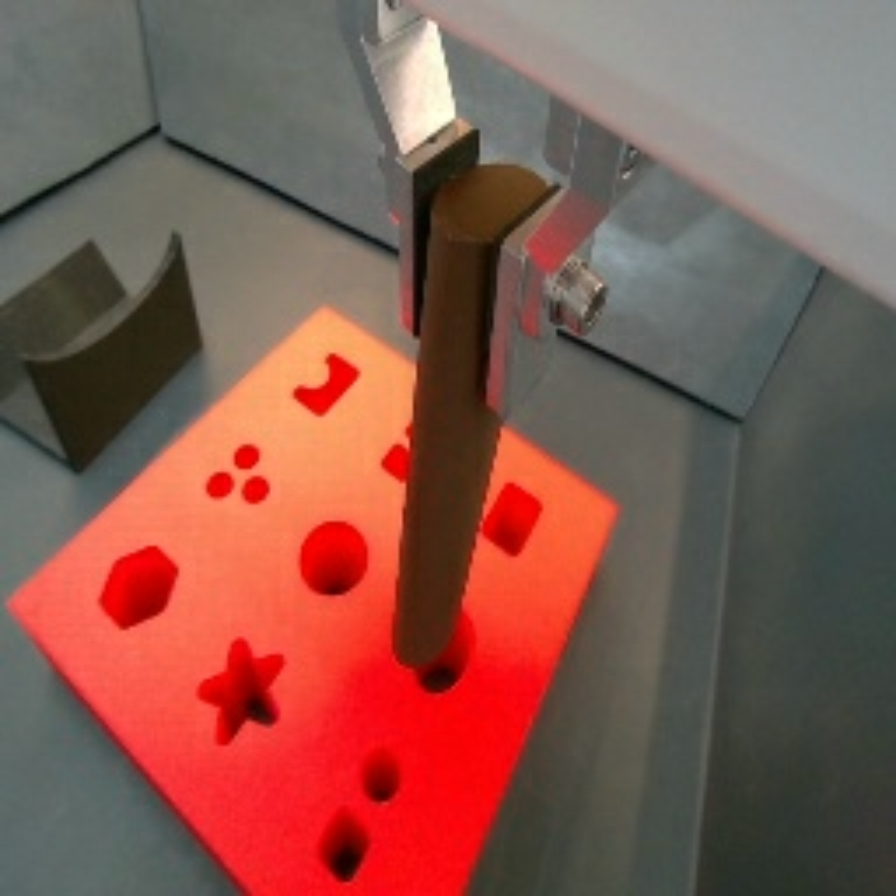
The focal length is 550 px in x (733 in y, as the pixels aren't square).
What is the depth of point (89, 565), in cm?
27.2
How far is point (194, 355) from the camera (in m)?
0.427
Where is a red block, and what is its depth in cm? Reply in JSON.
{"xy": [250, 673], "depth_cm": 27.1}
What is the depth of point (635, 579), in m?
0.359
